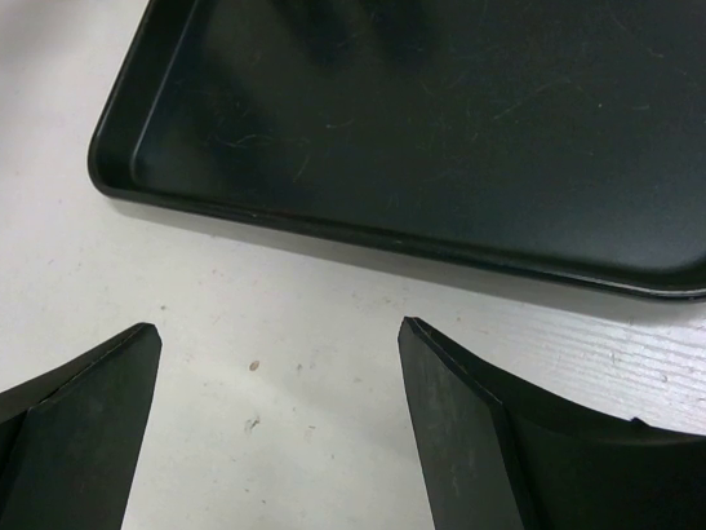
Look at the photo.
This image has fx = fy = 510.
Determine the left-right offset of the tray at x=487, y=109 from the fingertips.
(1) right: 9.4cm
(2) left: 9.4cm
1

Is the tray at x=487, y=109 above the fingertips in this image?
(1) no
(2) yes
2

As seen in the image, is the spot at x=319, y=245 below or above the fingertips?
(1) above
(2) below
1

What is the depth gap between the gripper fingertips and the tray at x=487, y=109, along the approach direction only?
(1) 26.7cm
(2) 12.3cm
2

